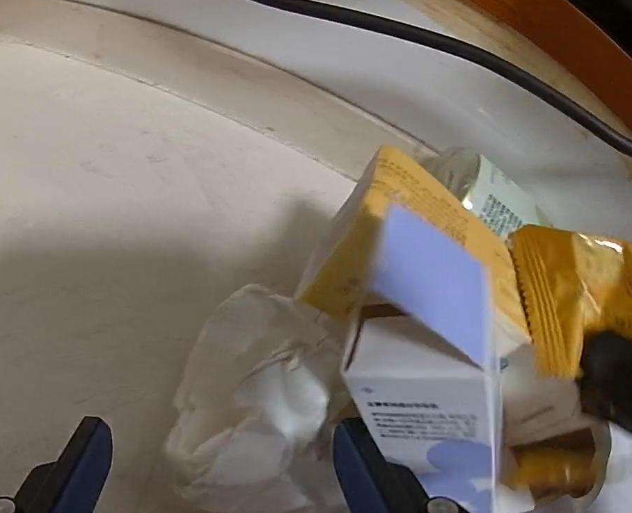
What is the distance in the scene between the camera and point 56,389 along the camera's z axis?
4.72 inches

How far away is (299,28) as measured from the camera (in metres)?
0.188

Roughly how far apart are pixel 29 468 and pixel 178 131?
178 mm

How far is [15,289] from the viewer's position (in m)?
0.133

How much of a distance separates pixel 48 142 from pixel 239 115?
0.107 metres

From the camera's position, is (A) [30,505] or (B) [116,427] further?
(B) [116,427]

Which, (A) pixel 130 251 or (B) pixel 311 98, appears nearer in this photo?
(A) pixel 130 251

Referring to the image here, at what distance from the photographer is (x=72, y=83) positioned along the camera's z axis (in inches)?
8.32

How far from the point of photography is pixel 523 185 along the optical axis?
0.206 metres

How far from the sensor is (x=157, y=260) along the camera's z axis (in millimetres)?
165

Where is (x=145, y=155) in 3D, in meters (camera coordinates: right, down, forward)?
(-0.082, -0.052, 0.196)

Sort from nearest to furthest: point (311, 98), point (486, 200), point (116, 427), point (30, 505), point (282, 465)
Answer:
point (30, 505) < point (282, 465) < point (116, 427) < point (486, 200) < point (311, 98)

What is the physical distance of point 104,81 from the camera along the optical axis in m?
0.221

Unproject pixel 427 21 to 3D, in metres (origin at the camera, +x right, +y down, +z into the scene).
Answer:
(0.055, -0.105, 0.166)

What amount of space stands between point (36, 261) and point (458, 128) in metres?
0.201

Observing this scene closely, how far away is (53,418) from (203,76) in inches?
7.56

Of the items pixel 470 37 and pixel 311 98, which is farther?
pixel 311 98

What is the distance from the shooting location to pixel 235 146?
0.726 feet

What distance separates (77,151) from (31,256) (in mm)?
66

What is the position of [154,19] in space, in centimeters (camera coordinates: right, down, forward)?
(-8.1, -13.7, 20.1)

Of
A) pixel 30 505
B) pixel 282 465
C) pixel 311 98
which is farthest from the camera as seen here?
pixel 311 98

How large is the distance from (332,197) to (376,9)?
10.0 cm

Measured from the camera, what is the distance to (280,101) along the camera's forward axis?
0.721 ft
